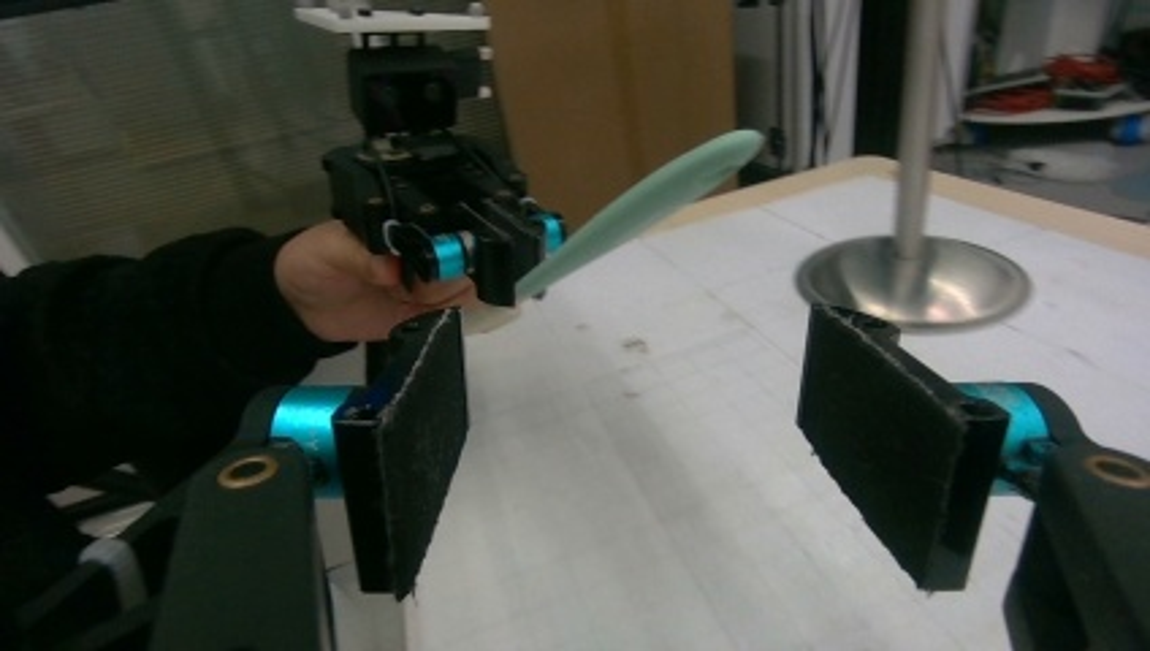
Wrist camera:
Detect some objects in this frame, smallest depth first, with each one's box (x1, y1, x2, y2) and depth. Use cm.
- metal stand: [797, 0, 1028, 331], 40.5 cm
- brown cardboard box: [488, 0, 735, 228], 186.7 cm

